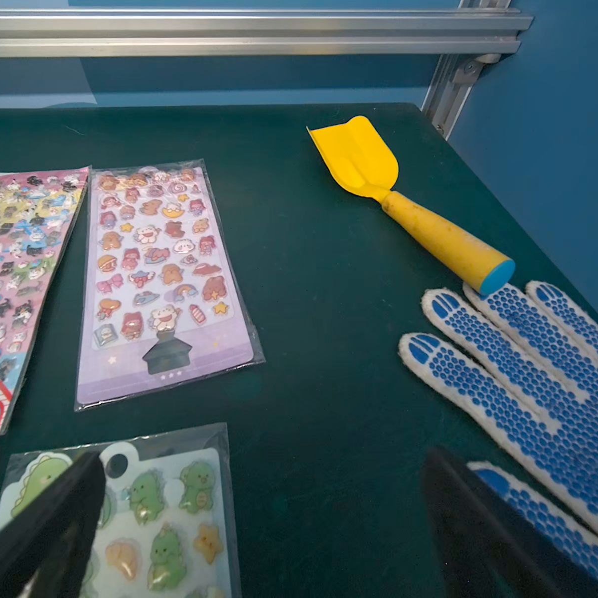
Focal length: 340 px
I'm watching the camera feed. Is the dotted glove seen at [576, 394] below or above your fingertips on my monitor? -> Above
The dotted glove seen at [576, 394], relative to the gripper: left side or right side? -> Right
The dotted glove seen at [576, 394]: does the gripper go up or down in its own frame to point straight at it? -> Down
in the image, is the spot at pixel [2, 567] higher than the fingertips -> No
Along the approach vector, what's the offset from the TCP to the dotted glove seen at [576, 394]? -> 8.5 cm
